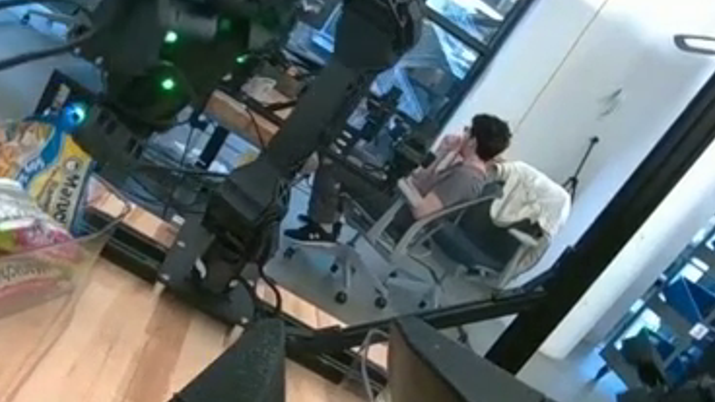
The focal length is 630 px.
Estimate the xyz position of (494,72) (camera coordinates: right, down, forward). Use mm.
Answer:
(937, -888, 4583)

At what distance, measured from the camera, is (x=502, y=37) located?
177.95 inches

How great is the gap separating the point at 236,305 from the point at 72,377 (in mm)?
257

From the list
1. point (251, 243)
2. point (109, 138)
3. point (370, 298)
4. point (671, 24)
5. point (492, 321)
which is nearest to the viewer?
point (109, 138)

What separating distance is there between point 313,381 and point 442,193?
2.651 metres

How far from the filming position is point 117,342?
0.585 metres

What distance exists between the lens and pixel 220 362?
8.3 cm

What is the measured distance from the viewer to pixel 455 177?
3.398m

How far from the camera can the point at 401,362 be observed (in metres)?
0.096

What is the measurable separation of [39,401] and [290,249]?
287.1cm

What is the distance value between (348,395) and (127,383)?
29.7 centimetres

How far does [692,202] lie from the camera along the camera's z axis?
4.349 m

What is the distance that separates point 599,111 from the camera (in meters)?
4.606

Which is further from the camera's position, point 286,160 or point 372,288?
point 372,288

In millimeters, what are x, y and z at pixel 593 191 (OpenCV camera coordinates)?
(1669, -60, 4717)

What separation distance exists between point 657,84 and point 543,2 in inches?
37.69

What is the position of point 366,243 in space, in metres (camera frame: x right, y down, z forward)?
(0.038, 0.240, 3.503)

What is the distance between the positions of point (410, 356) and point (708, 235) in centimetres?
509.1

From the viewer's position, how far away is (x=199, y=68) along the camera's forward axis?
483 millimetres

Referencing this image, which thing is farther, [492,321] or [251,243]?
[492,321]

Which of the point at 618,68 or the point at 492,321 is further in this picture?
the point at 618,68

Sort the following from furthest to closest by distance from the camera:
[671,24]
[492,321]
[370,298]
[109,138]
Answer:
[671,24] → [370,298] → [492,321] → [109,138]

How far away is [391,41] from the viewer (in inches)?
27.10
